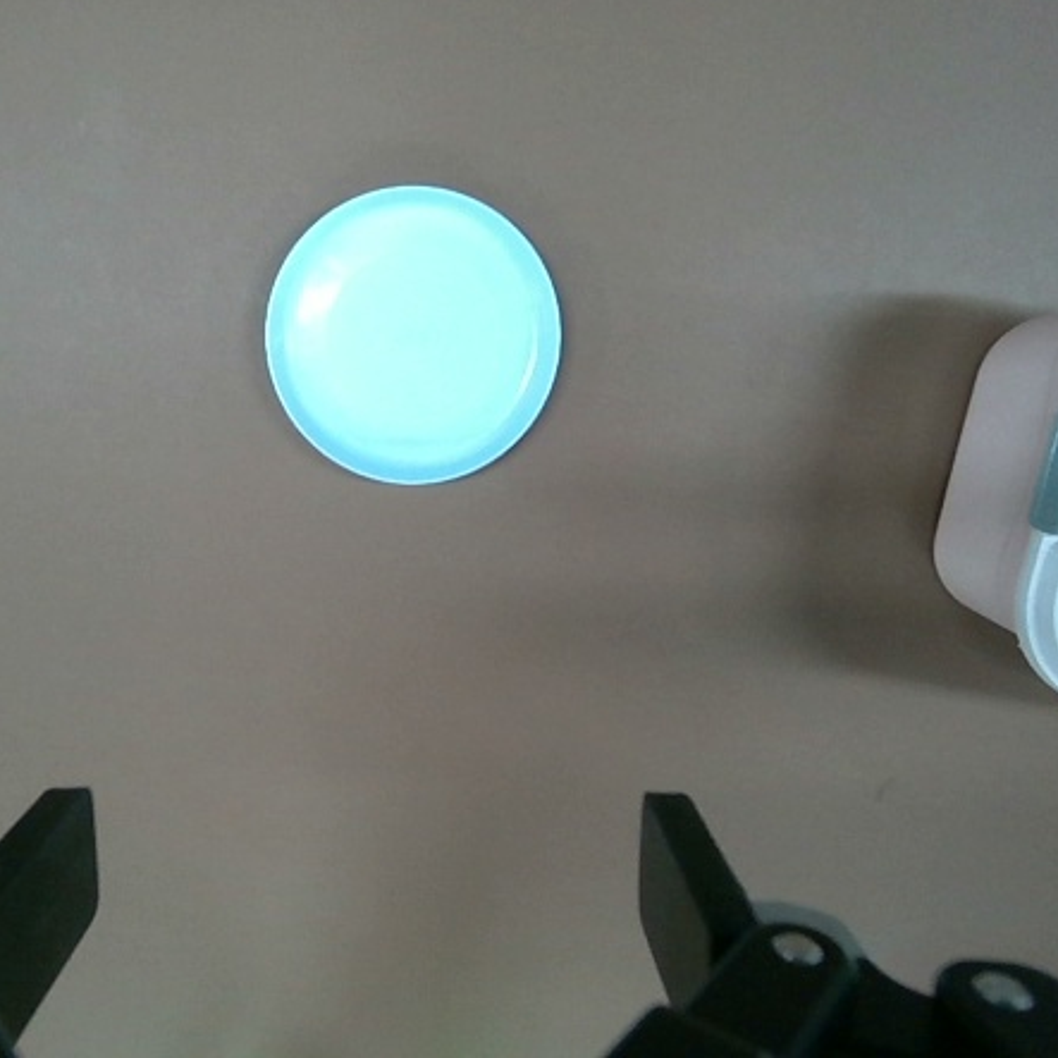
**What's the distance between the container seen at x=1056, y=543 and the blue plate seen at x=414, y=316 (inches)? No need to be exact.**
Somewhere around 15 inches.

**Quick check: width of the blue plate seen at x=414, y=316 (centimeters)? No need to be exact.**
19 centimeters

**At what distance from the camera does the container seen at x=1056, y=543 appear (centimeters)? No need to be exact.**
47 centimeters, roughly.

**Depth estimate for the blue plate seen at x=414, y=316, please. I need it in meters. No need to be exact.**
It's about 0.59 meters away.

